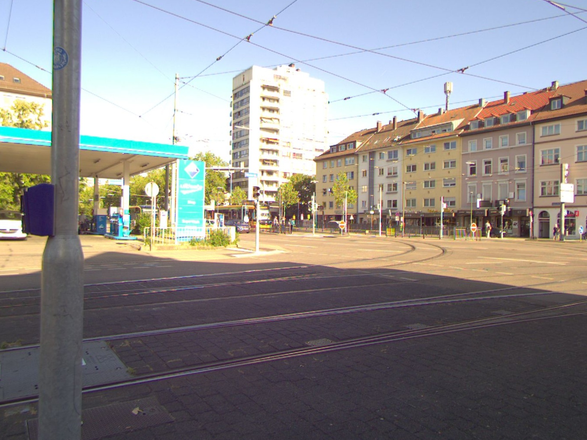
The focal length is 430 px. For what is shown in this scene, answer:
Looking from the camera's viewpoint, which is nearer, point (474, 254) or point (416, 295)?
point (416, 295)

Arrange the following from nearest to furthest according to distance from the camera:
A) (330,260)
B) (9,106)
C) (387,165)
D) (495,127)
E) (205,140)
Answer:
(330,260)
(205,140)
(9,106)
(495,127)
(387,165)

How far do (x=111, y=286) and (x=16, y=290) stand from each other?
1.60m

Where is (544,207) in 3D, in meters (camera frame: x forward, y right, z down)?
(57.14, 31.19, -1.59)

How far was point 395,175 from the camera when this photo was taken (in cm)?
7567

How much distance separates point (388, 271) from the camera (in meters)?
11.3

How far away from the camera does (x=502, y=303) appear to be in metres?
7.49

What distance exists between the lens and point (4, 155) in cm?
2419

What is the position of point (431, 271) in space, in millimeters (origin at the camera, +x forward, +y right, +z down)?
(11741, 3598, 1292)

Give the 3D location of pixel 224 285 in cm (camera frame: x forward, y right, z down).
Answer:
(821, -136, 123)

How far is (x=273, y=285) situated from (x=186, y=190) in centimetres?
1209

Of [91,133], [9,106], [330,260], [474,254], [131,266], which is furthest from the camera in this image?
[9,106]

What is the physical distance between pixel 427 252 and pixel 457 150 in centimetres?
5335

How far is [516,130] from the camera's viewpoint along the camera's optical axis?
2363 inches

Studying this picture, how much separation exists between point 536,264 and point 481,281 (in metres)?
5.20

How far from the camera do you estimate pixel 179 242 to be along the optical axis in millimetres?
18219

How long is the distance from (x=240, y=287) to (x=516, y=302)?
4.78 metres

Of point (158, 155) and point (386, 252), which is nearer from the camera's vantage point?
point (386, 252)

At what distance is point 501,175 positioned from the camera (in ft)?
202

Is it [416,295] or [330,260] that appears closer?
[416,295]

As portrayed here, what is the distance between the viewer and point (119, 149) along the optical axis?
21827mm

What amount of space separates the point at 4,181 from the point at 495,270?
43.8m

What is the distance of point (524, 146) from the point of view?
5906 centimetres
